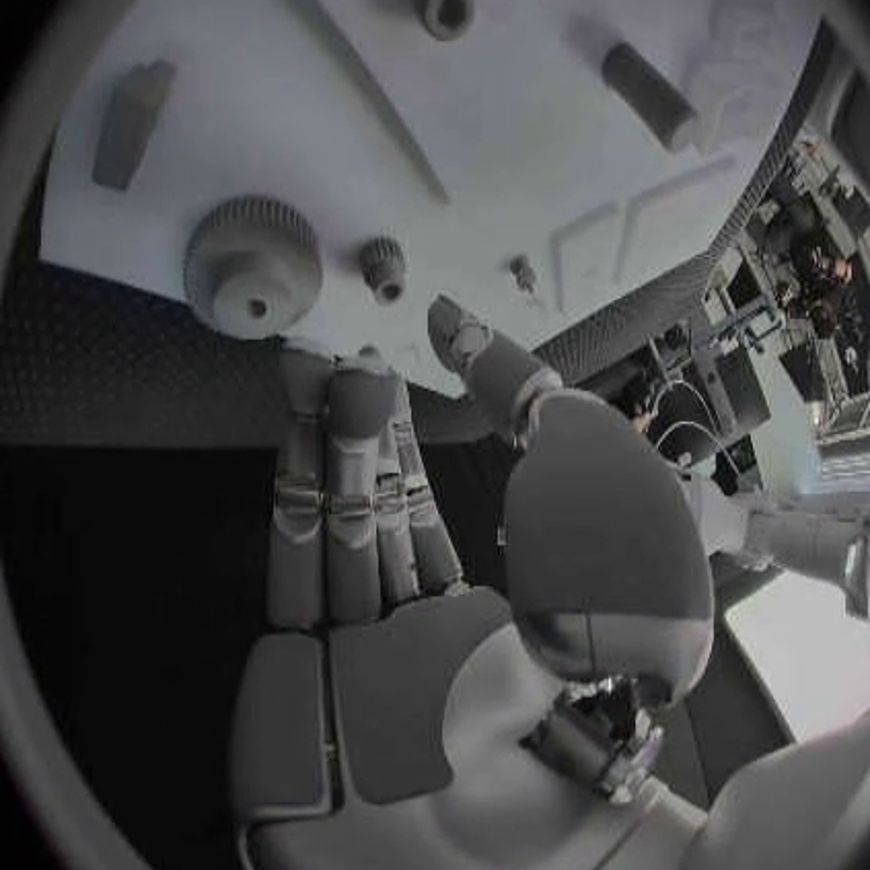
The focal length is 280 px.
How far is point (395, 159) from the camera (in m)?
0.086
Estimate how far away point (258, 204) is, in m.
0.071
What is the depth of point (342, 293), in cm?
13.6
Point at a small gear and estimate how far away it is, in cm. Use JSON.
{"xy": [379, 266], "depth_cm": 11.6}
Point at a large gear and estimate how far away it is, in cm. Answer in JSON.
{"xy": [251, 266], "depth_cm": 7.6}
